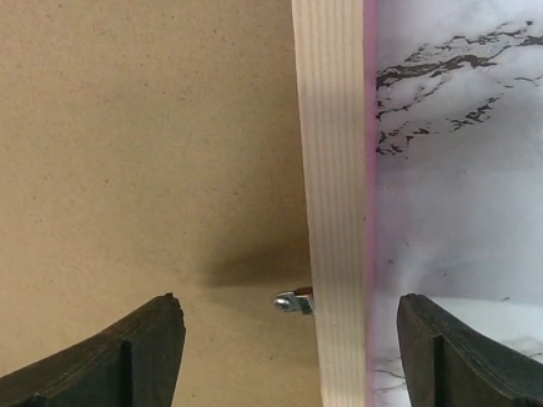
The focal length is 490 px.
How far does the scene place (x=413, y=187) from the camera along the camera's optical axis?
13.7cm

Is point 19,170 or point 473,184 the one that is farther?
point 19,170

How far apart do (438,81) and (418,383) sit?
0.079 m

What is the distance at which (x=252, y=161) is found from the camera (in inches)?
5.70

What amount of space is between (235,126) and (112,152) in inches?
1.71

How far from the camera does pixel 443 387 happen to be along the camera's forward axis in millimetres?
102

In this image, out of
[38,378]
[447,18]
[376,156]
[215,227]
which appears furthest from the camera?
[215,227]

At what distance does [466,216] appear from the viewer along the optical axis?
136 mm

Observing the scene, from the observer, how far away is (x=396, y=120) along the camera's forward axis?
0.428 feet

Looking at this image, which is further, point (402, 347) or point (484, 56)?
point (402, 347)

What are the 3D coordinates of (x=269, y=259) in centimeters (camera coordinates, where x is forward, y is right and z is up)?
(15.9, -0.1, -1.8)

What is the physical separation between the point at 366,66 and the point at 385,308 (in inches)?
3.20

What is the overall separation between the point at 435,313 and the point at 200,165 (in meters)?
0.080

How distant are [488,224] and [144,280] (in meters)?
0.119

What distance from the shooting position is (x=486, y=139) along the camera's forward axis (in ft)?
0.409

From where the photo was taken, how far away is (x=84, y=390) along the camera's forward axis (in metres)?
0.087

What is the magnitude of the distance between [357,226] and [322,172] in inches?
0.70

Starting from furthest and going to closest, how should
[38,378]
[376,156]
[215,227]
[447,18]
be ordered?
[215,227] > [376,156] > [447,18] > [38,378]

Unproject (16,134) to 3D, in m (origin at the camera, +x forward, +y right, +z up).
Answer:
(0.167, -0.082, 0.022)

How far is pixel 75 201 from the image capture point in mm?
173

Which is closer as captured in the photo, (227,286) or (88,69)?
(88,69)

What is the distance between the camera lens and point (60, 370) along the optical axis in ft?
0.295

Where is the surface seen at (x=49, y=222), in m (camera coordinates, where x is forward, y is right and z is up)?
(0.181, -0.079, -0.007)
